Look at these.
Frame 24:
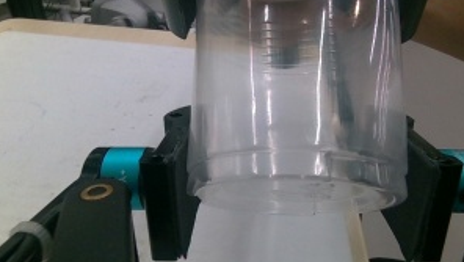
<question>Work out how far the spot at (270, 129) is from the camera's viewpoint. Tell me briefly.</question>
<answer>Its depth is about 76 millimeters.</answer>
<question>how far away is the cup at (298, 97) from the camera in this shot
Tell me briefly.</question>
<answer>77 millimeters.</answer>
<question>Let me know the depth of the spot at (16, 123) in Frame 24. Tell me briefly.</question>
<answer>Somewhere near 355 millimeters.</answer>
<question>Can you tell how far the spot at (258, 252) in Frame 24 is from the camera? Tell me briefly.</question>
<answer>Approximately 238 millimeters.</answer>
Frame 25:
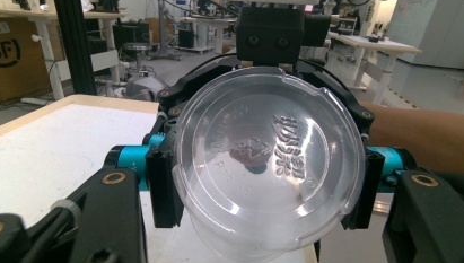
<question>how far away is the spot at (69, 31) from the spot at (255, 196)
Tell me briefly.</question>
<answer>Roughly 1401 millimeters.</answer>
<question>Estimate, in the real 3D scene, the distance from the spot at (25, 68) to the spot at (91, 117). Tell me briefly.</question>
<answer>I'd say 2110 millimeters.</answer>
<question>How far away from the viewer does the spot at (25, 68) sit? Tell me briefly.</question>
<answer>2005 millimeters or so.</answer>
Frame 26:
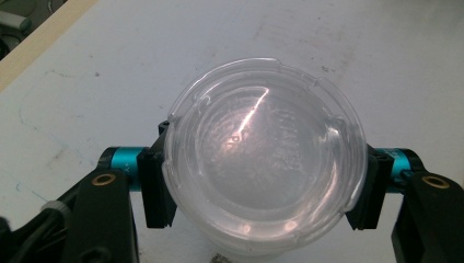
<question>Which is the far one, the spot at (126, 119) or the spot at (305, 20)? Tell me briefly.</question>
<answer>Probably the spot at (305, 20).</answer>
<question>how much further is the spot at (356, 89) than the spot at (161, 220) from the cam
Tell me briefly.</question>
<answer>About 189 millimeters.</answer>
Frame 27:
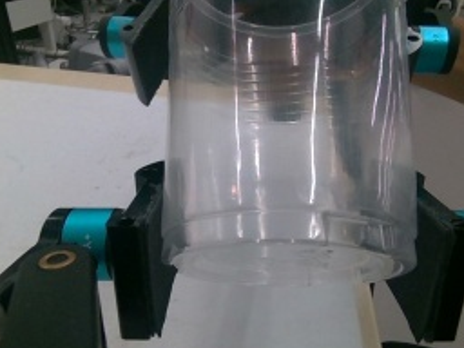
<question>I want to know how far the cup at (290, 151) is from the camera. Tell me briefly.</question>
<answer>I'd say 76 millimeters.</answer>
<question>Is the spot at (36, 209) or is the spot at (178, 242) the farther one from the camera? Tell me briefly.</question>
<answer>The spot at (36, 209), it's more distant.</answer>
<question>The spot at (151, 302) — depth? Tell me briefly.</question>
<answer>84 millimeters.</answer>
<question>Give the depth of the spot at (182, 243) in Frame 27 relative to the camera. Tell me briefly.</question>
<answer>Looks like 79 millimeters.</answer>
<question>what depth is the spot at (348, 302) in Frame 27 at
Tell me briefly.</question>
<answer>Close to 267 millimeters.</answer>
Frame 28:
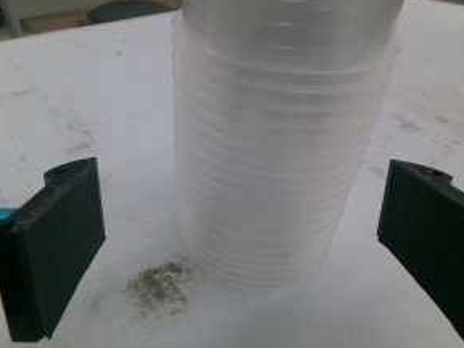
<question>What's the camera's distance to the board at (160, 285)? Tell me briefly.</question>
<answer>About 144 millimeters from the camera.</answer>
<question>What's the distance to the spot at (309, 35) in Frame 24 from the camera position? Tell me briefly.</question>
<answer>The camera is 78 millimeters from the spot at (309, 35) in Frame 24.</answer>
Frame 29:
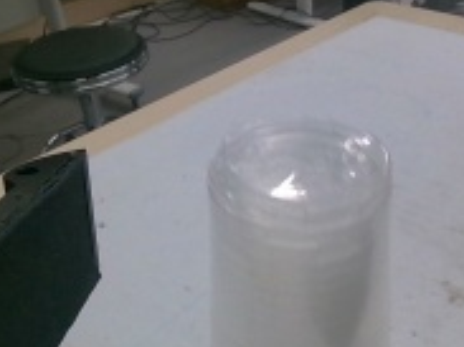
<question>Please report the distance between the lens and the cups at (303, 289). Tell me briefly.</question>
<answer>It's 144 millimeters away.</answer>
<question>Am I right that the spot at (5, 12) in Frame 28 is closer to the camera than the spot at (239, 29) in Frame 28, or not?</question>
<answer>Nope</answer>
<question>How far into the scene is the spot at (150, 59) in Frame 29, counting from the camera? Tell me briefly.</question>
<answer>Depth: 2252 millimeters.</answer>
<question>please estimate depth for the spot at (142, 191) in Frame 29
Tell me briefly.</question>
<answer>Maybe 463 millimeters.</answer>
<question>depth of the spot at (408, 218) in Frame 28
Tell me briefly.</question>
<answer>It's 95 millimeters away.</answer>
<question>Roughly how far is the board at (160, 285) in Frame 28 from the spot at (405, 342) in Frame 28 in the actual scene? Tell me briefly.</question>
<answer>Close to 96 millimeters.</answer>
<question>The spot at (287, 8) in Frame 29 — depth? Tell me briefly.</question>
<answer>The camera is 2500 millimeters from the spot at (287, 8) in Frame 29.</answer>
